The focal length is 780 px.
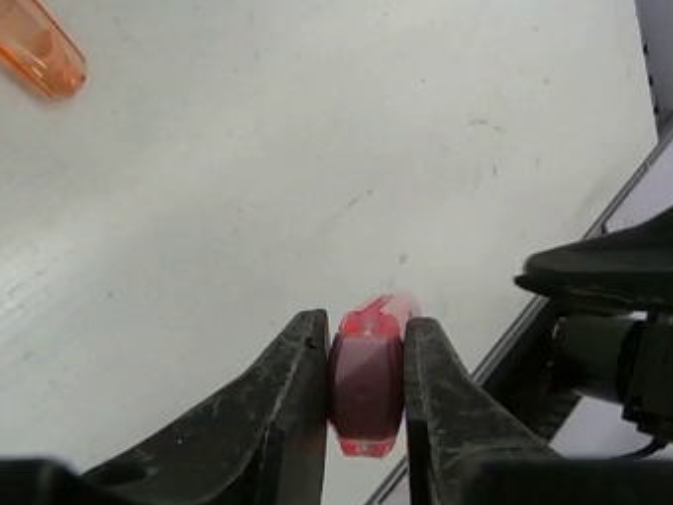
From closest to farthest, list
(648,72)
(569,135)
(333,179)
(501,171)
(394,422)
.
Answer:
(394,422) < (333,179) < (501,171) < (569,135) < (648,72)

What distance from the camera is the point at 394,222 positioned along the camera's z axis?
43.3 cm

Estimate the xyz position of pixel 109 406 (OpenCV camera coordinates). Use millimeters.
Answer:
(-91, 63, 323)

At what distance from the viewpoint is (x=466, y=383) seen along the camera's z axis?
106mm

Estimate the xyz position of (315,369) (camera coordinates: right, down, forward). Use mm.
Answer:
(-3, 18, 119)

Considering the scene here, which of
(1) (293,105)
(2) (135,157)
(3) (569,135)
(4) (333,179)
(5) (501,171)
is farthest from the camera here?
(3) (569,135)

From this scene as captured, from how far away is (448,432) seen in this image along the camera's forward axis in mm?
87

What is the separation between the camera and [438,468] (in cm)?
7.6

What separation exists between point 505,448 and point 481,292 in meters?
0.426

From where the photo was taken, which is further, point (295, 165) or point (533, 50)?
point (533, 50)

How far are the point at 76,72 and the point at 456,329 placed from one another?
28.5cm

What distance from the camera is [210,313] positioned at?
35.3cm

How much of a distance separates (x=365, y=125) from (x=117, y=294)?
0.158 meters

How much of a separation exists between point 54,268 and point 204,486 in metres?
0.249

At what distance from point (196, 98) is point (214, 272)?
0.076 m

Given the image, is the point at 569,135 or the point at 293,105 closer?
the point at 293,105

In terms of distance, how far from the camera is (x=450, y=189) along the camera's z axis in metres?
0.464

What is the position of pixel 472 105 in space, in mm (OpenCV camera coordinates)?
(83, -90, 470)

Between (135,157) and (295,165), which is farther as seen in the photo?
(295,165)

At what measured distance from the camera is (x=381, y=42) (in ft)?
1.339

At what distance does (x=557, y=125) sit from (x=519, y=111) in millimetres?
50

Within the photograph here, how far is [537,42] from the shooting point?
0.512 m

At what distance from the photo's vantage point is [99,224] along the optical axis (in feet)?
1.020
